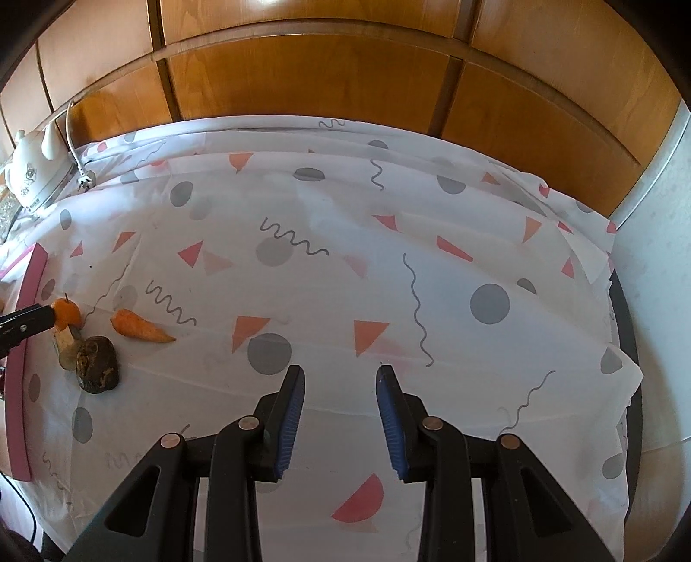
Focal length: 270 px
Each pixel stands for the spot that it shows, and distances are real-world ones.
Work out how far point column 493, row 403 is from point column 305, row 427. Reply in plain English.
13.5 centimetres
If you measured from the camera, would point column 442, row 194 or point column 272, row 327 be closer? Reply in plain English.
Pretty sure it's point column 272, row 327.
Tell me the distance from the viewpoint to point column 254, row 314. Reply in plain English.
It's roughly 18.6 centimetres from the lens.
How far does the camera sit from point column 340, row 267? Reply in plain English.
Close to 20.9 centimetres.
